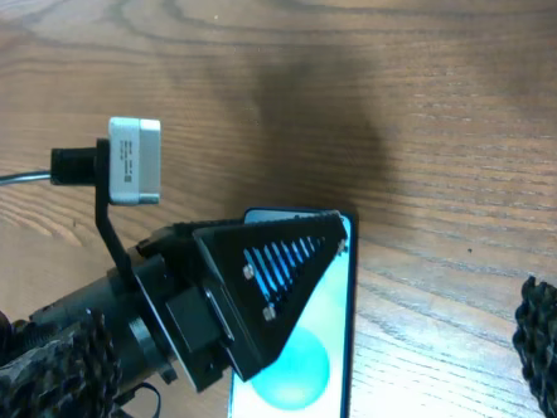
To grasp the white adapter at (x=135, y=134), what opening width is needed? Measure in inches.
about 0.9 inches
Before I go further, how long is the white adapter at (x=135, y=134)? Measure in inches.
about 1.6 inches
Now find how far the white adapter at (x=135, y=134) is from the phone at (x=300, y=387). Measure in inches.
about 7.6 inches
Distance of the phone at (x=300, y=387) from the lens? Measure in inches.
about 10.7 inches
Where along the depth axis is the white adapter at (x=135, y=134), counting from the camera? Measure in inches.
about 7.8 inches
